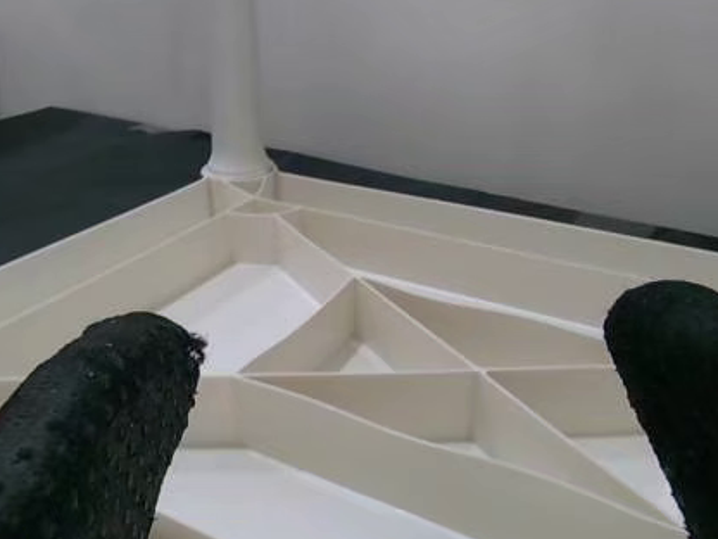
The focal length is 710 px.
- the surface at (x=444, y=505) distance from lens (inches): 9
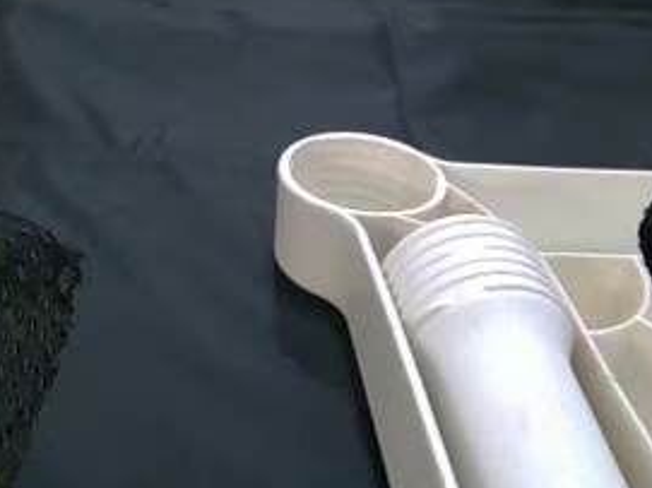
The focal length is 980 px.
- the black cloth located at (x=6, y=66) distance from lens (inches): 16
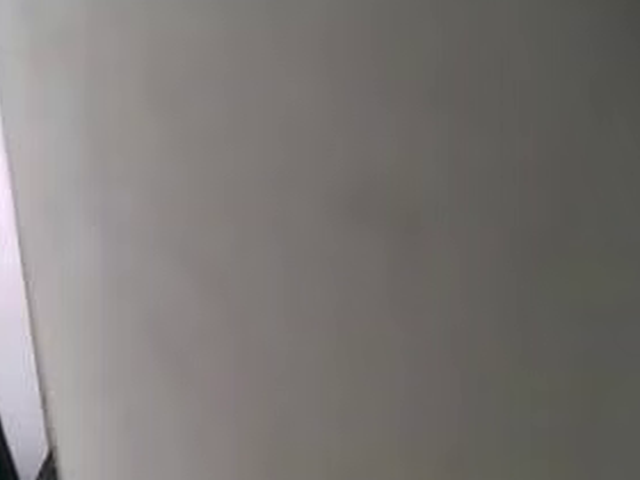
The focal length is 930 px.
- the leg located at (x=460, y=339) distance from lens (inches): 2
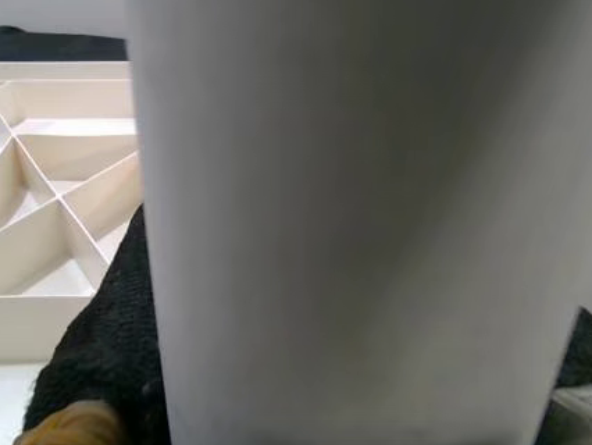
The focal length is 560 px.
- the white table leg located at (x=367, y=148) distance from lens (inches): 2
